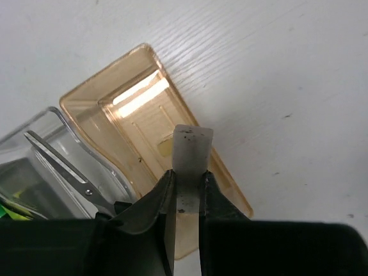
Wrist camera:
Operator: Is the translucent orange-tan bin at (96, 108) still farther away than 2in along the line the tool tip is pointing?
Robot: Yes
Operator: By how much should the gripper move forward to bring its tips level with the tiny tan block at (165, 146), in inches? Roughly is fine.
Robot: The forward distance from the fingertips along the gripper's pointing direction to the tiny tan block at (165, 146) is 3in.
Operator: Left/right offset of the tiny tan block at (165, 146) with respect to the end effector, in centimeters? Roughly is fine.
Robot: The lateral shift required before the jaws line up with the tiny tan block at (165, 146) is 3cm to the left.
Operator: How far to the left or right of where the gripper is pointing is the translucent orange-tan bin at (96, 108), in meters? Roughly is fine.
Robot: The left/right displacement of the translucent orange-tan bin at (96, 108) relative to the tool tip is 0.10m to the left.
